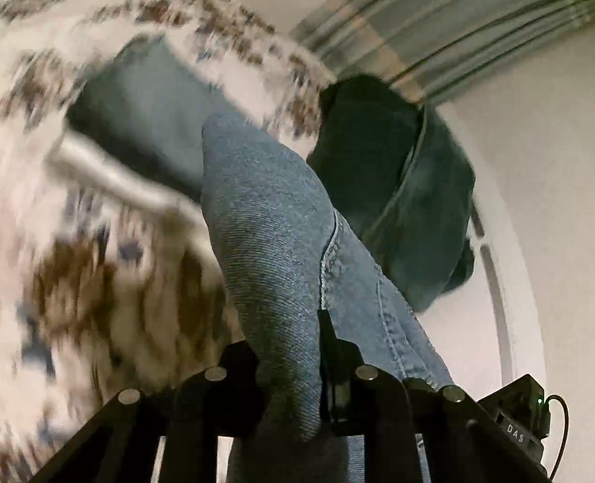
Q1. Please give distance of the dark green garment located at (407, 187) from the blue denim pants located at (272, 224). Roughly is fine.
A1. Best guess: 664mm.

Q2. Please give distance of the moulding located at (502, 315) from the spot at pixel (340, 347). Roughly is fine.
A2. Best guess: 1032mm.

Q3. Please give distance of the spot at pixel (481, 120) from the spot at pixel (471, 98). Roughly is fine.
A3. Best guess: 201mm.

